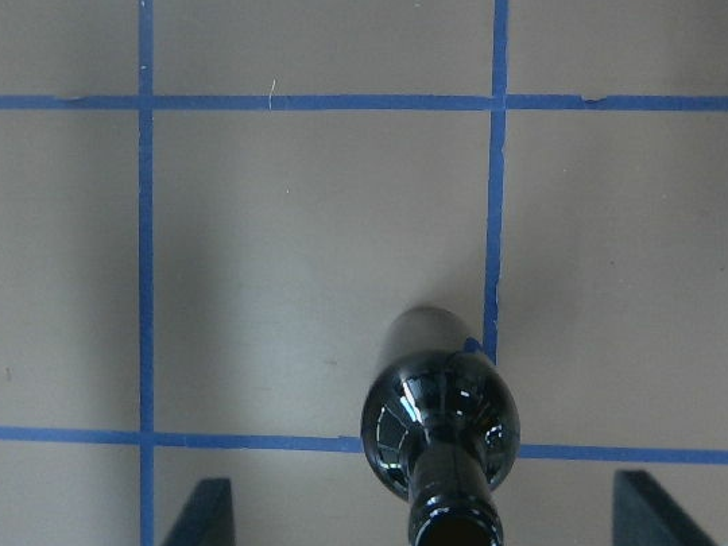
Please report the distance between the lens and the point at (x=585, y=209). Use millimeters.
413 mm
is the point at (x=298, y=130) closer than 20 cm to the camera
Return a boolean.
False
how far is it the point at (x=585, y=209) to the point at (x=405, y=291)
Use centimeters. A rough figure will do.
13 cm
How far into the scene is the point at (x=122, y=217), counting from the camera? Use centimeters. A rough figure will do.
44 cm
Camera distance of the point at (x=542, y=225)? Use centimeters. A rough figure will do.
42 cm
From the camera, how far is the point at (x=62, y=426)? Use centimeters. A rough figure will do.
46 cm
